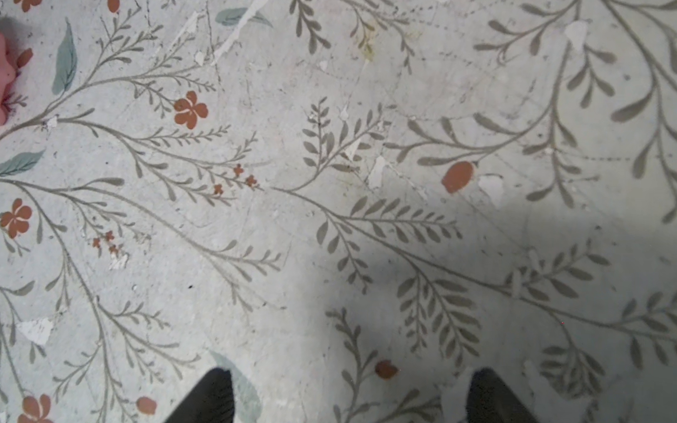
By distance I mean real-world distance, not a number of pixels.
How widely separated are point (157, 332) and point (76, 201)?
2.40 inches

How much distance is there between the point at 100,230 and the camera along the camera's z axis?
159 millimetres

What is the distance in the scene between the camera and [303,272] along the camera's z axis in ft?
0.45

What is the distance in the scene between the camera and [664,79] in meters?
0.11

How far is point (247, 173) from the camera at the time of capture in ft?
0.47

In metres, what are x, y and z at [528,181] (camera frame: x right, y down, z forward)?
(0.058, -0.009, 0.118)

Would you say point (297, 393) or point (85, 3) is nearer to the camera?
point (297, 393)

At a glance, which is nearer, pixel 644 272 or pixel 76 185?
pixel 644 272

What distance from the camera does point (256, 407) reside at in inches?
5.46

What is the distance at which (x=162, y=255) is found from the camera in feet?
0.49

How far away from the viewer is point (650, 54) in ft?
0.36

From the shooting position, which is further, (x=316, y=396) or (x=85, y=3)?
(x=85, y=3)

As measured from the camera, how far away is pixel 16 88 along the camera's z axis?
0.17 metres

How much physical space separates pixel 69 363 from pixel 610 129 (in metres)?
0.20

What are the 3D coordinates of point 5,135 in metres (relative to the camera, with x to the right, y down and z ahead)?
(-0.145, -0.032, 0.175)

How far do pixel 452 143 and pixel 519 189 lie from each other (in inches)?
0.94

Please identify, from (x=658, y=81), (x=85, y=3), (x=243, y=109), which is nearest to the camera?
(x=658, y=81)

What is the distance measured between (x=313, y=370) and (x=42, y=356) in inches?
4.30

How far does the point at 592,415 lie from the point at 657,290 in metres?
0.04

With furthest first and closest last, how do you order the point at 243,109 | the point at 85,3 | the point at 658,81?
the point at 85,3
the point at 243,109
the point at 658,81

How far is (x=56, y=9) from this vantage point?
0.17 meters

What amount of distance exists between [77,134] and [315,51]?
0.10m

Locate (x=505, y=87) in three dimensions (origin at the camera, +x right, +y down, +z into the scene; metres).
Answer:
(0.053, -0.037, 0.121)
